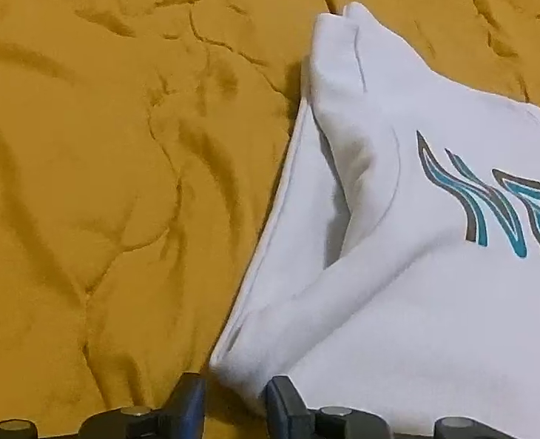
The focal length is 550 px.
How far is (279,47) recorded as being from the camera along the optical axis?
0.34 m

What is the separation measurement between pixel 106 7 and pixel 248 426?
0.767ft

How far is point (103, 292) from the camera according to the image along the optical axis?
0.18 metres

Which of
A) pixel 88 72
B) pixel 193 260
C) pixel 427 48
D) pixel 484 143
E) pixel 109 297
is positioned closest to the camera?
pixel 109 297

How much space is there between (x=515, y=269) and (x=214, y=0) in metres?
0.25

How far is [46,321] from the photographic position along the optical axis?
163 millimetres

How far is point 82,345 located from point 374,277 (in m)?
0.10

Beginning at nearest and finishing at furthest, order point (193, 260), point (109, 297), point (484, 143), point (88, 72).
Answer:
point (109, 297), point (193, 260), point (88, 72), point (484, 143)

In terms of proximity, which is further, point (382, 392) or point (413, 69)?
point (413, 69)

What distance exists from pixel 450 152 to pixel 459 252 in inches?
3.68

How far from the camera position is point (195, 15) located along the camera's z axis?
0.32 meters

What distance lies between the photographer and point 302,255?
22.4cm

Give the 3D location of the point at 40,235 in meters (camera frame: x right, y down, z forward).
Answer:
(-0.080, 0.005, 0.180)

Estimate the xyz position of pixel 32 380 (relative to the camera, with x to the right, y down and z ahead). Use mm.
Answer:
(-71, 47, 149)

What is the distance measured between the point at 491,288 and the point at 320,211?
3.38 inches

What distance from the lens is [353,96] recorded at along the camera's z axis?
0.932ft

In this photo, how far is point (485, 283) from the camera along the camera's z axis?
0.775 feet

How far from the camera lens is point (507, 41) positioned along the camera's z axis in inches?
24.72

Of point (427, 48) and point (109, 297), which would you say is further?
point (427, 48)

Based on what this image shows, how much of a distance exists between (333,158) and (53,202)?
0.13 m

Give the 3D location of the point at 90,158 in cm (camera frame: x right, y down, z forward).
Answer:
(-7.2, -2.5, 21.3)

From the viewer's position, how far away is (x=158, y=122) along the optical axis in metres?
0.25

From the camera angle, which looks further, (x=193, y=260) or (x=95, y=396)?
(x=193, y=260)
